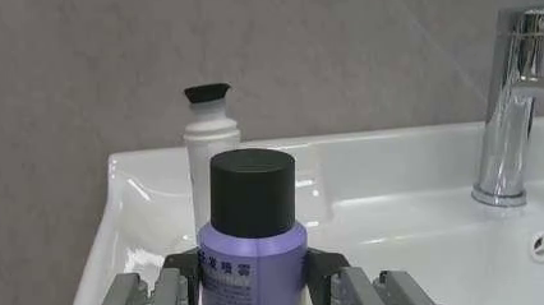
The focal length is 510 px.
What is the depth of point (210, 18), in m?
0.506
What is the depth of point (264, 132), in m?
0.539
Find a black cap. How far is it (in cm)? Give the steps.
Pixel: (253, 180)
Edges: (211, 193), (294, 193)
Size in pixels = 294 - 211 = 83 px
Real size ≈ 3.4 cm
Distance = focal length · real size / size in pixels = 510 · 3.4 / 83 = 20.9 cm
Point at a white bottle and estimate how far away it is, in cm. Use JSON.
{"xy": [213, 133], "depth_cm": 34.2}
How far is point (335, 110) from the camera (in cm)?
54.5
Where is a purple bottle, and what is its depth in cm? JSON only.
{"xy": [253, 241], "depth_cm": 20.1}
